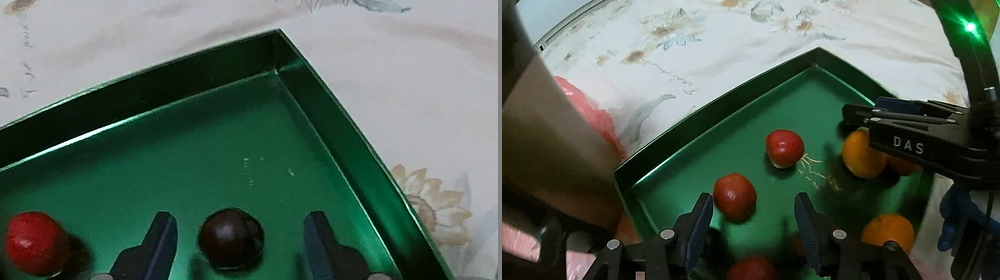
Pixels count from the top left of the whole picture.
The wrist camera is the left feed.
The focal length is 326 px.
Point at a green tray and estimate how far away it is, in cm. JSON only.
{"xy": [164, 92], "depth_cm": 19.0}
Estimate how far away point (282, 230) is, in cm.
14.8
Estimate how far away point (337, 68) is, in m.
0.198
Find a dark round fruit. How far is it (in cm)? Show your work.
Pixel: (232, 245)
Endpoints: (197, 240), (264, 240)
Span in pixels = 264 − 197 = 67 px
True span ≈ 2.8 cm
Distance = focal length × true span ÷ span in pixels = 326 × 2.8 ÷ 67 = 13.6 cm
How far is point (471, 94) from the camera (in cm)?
17.2
